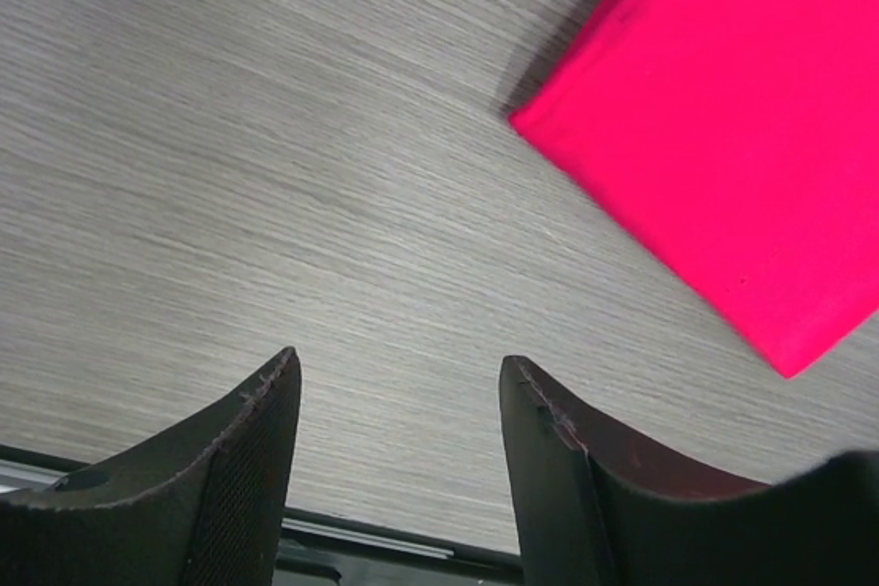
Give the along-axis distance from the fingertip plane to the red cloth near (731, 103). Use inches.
6.5 in forward.
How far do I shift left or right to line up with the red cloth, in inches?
It comes to 5.8 in right.
